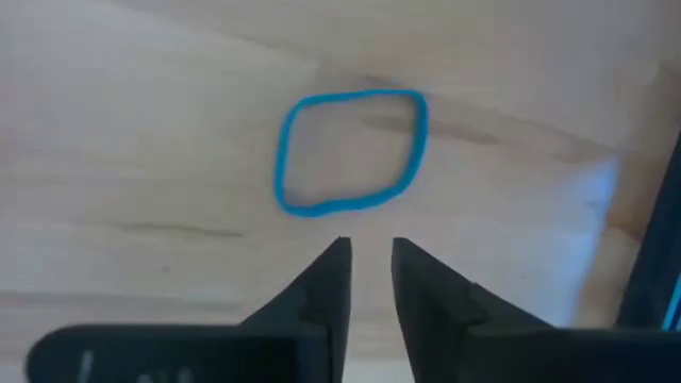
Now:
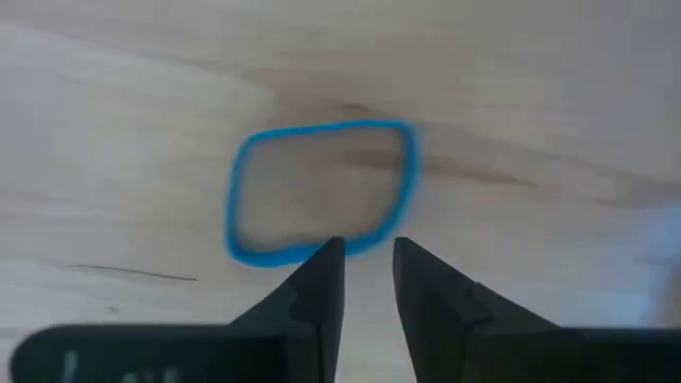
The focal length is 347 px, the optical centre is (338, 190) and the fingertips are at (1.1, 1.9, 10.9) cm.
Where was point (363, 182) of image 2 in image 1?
[385, 143]
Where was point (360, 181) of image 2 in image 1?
[382, 142]
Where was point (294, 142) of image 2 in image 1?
[331, 107]
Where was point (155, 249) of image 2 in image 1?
[212, 207]
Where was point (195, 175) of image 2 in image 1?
[250, 137]
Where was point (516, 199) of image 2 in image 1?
[498, 157]
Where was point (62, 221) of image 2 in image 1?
[129, 183]
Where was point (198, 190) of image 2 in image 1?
[252, 151]
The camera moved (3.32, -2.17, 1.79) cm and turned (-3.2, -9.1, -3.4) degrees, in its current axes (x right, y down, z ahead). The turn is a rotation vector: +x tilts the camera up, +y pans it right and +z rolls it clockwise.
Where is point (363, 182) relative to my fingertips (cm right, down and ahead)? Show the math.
Same point in image 1: (385, 143)
Lens distortion: small
Corrected for the turn = (385, 143) rotated by (3.2, 9.1, 3.4) degrees = (447, 126)
Disparity in x = 447 - 363 = 84 px
Pixels from centre = 447 - 338 = 109 px
Depth = (focal length * move right - pixels from centre * move ahead) / disparity = (347 * 3.32 - 109 * 1.79) / 84 = (1152.04 - 195.11) / 84 = 956.93 / 84 = 11.4 cm
Right of the camera = (x - centre x) * depth / focal length = (363 - 338) * 11.4 / 347 = 0.8 cm
Down from the camera = (y - centre y) * depth / focal length = (182 - 190) * 11.4 / 347 = -0.3 cm
From the fingertips = (right, down, depth) - fingertips = (0.8, -0.3, 11.4) - (1.1, 1.9, 10.9) = (-0.3, -2.2, 0.5) cm
Between the fingers? maybe
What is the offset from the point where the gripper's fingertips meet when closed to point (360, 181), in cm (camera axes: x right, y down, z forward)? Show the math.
Same point in image 1: (382, 142)
Lens distortion: small
Corrected for the turn = (382, 142) rotated by (3.2, 9.1, 3.4) degrees = (444, 125)
Disparity in x = 444 - 360 = 84 px
Pixels from centre = 444 - 338 = 106 px
Depth = (focal length * move right - pixels from centre * move ahead) / disparity = (347 * 3.32 - 106 * 1.79) / 84 = (1152.04 - 189.74) / 84 = 962.3 / 84 = 11.5 cm
Right of the camera = (x - centre x) * depth / focal length = (360 - 338) * 11.5 / 347 = 0.7 cm
Down from the camera = (y - centre y) * depth / focal length = (181 - 190) * 11.5 / 347 = -0.3 cm
From the fingertips = (right, down, depth) - fingertips = (0.7, -0.3, 11.5) - (1.1, 1.9, 10.9) = (-0.4, -2.2, 0.6) cm
Between the fingers? no
